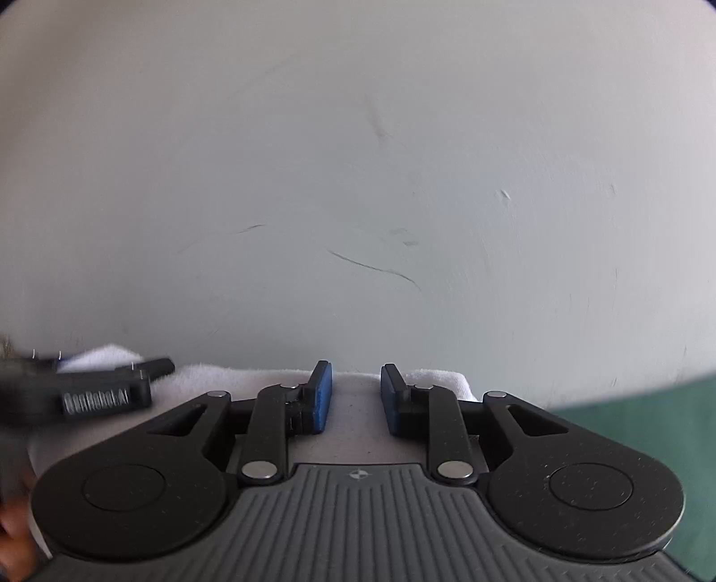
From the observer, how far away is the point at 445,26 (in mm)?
160

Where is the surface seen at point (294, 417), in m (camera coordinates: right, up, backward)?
(-0.018, -0.034, -0.087)

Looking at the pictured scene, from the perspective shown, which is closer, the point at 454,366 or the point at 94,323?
the point at 454,366

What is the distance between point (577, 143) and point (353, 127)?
0.494 feet

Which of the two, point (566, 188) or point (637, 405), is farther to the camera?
point (637, 405)

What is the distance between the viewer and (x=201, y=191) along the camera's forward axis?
238mm

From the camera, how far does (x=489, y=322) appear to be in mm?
228

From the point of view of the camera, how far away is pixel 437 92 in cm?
18.0

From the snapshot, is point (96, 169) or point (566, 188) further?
point (96, 169)

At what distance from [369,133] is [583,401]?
273 millimetres

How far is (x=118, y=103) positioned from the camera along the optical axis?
0.721 feet

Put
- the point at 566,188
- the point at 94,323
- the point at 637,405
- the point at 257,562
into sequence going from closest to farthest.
the point at 257,562, the point at 566,188, the point at 637,405, the point at 94,323

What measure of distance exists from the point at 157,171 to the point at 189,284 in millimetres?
106

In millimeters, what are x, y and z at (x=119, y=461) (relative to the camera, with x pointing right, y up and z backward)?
(-50, -34, -49)

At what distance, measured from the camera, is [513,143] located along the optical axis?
7.15 inches

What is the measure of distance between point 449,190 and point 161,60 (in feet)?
0.879

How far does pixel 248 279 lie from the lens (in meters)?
0.256

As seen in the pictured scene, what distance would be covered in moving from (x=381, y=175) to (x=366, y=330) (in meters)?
0.112

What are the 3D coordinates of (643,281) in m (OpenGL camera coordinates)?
(0.216, 0.010, -0.188)

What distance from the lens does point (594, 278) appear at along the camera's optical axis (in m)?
0.198

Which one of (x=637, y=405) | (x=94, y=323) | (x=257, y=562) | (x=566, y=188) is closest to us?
(x=257, y=562)

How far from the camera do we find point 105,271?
29.5 cm

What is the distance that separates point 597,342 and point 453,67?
8.84 inches
